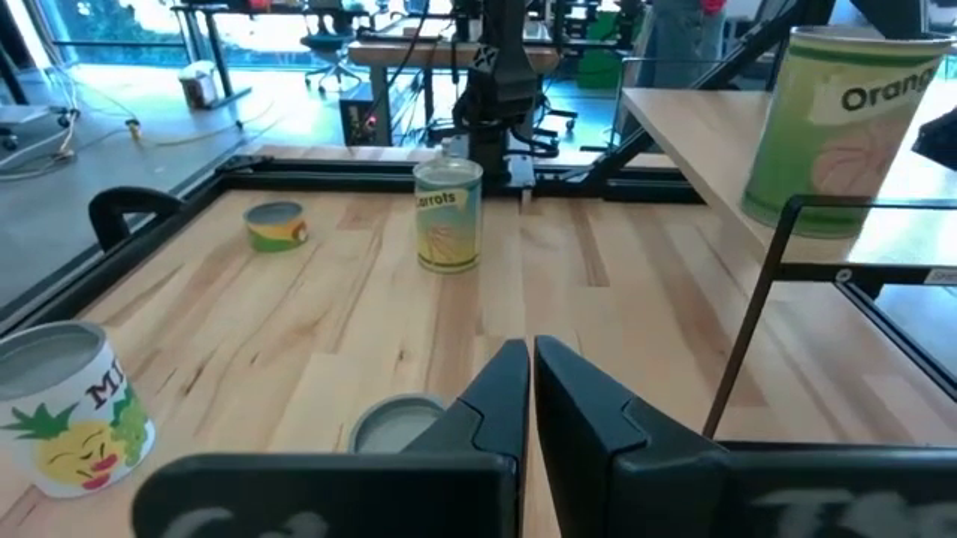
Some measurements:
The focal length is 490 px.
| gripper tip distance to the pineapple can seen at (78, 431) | 11.4 inches |
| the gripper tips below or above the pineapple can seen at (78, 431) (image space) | above |
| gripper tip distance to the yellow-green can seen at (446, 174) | 14.8 inches |
